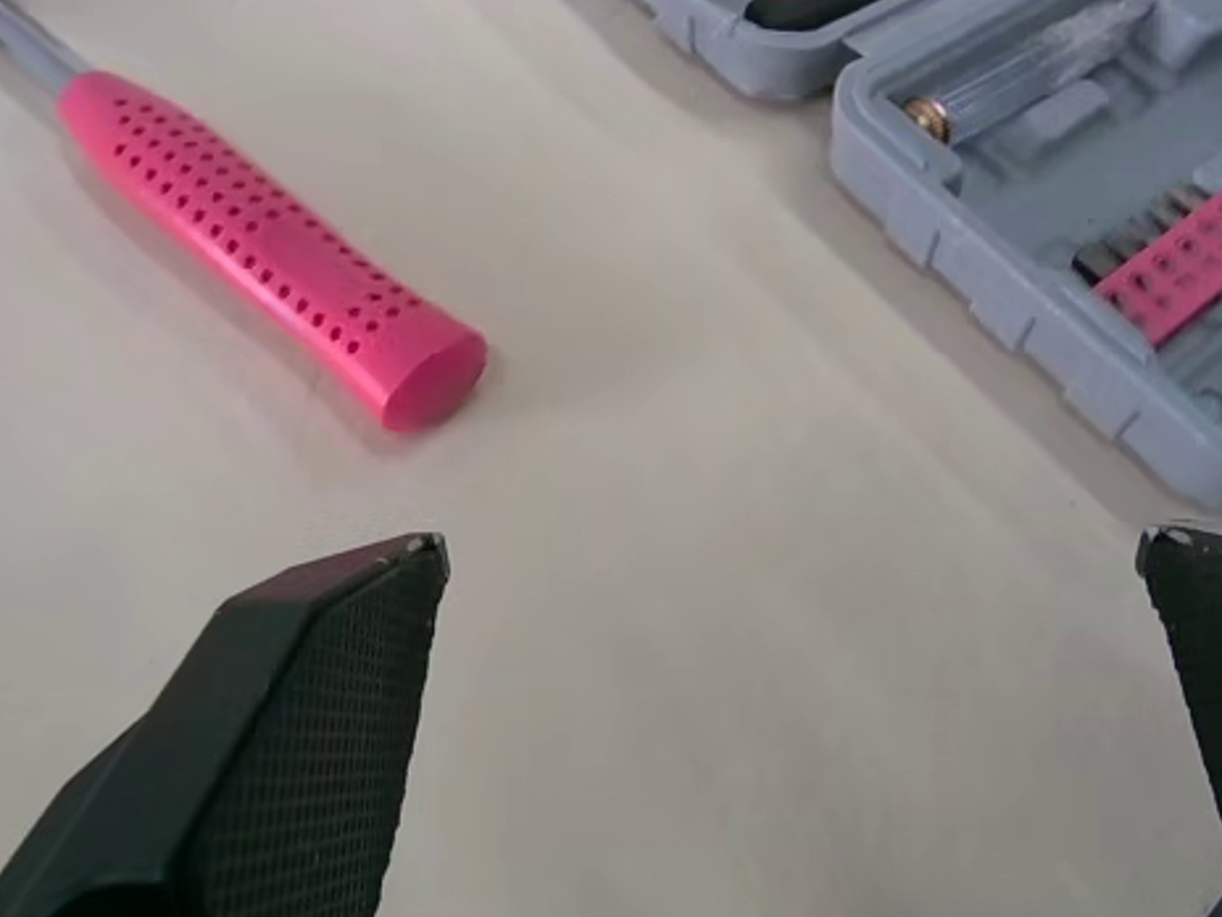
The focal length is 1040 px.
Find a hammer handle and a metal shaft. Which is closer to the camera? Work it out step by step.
Hammer handle: at (393, 346), depth ≈ 18.1 cm
Metal shaft: at (43, 56), depth ≈ 21.8 cm
Comparison: 18.1 < 21.8
Answer: hammer handle
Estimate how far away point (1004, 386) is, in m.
0.20
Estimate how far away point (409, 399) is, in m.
0.18
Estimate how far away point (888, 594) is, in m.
0.18
